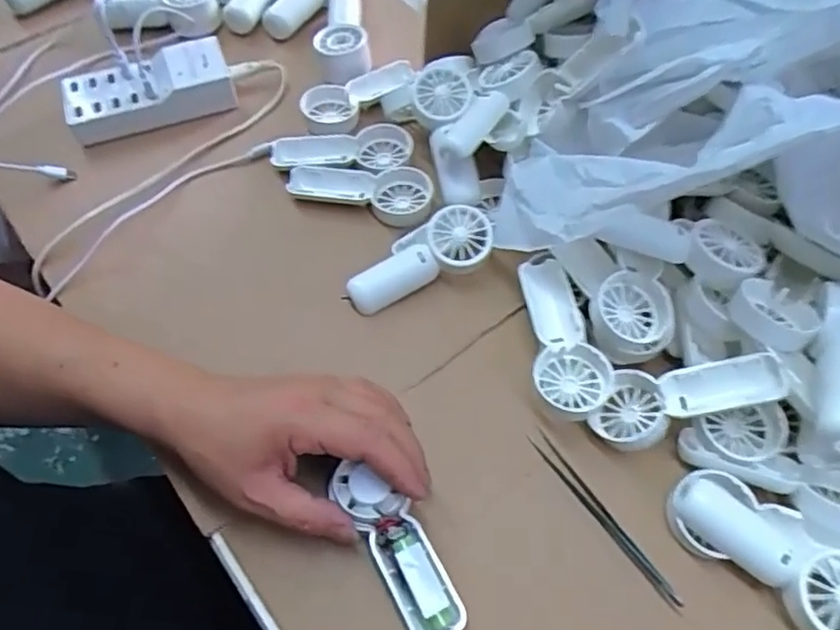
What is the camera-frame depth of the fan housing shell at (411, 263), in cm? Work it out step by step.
Edges: (359, 314), (486, 215)
Physical span across the line of sight ≈ 11.6 cm
Span in pixels = √((486 - 359)² + (314 - 215)²) = 161 px
Focal length ≈ 640 px
Distance from the camera = focal length · physical span / span in pixels = 640 · 11.6 / 161 = 46.1 cm
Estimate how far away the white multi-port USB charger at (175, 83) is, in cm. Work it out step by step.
Edges: (63, 112), (229, 70)
Physical span across the line of sight ≈ 14.6 cm
Span in pixels = √((229 - 63)² + (112 - 70)²) = 171 px
Distance from the camera = focal length · physical span / span in pixels = 640 · 14.6 / 171 = 54.6 cm
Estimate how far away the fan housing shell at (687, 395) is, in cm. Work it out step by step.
Edges: (588, 416), (788, 391)
Physical span across the line of sight ≈ 12.1 cm
Span in pixels = √((788 - 588)² + (416 - 391)²) = 202 px
Distance from the camera = focal length · physical span / span in pixels = 640 · 12.1 / 202 = 38.3 cm
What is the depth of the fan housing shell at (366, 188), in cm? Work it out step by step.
Edges: (286, 185), (433, 187)
Physical span across the line of sight ≈ 11.5 cm
Span in pixels = √((433 - 286)² + (187 - 185)²) = 147 px
Distance from the camera = focal length · physical span / span in pixels = 640 · 11.5 / 147 = 50.1 cm
